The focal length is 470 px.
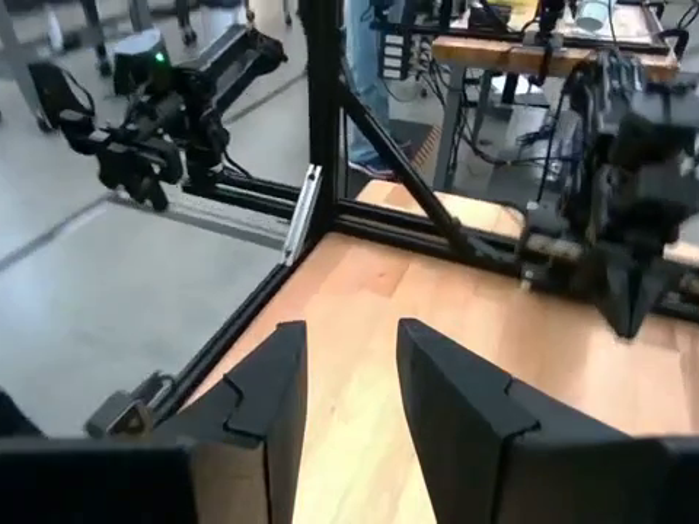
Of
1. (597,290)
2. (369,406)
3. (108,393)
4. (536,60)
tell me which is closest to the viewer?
(597,290)

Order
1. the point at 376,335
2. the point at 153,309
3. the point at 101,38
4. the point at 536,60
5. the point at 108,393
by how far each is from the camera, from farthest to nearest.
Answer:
the point at 101,38 > the point at 153,309 > the point at 536,60 > the point at 108,393 > the point at 376,335

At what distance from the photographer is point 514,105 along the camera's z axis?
2.98 m

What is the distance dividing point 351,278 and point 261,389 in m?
0.58

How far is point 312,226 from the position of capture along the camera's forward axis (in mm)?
717

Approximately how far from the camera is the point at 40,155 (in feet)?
9.12

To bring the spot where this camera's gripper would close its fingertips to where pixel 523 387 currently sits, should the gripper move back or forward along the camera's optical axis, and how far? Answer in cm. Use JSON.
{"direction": "back", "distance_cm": 3.6}

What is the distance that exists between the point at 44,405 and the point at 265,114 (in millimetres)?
2513

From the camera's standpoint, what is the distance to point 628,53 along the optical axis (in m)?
1.64

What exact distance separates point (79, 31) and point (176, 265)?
8.830ft

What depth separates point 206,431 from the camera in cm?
5.7

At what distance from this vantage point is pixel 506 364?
1.779ft

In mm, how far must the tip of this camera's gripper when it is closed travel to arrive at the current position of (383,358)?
443

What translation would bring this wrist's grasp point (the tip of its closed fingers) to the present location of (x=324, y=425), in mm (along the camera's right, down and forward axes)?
(-28, 145, 360)

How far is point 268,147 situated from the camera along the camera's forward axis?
2.94 metres

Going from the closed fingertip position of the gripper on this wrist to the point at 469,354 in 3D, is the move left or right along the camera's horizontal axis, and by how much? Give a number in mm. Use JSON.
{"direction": "right", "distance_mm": 19}

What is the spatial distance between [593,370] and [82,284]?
6.275 feet

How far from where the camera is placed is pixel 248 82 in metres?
0.83

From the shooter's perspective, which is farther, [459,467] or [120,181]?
[120,181]

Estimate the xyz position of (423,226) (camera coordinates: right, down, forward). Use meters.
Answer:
(0.109, -0.054, 0.724)

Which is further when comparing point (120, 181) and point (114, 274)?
point (114, 274)

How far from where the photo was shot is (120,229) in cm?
219.5

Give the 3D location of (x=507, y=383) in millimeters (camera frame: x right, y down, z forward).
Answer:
(24, 19, 75)

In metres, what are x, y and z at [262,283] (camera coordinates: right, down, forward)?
(-0.119, 0.028, 0.636)

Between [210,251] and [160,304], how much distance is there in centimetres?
37.6

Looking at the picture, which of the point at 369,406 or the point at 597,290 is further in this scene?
the point at 369,406

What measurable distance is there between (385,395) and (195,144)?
52.1 cm
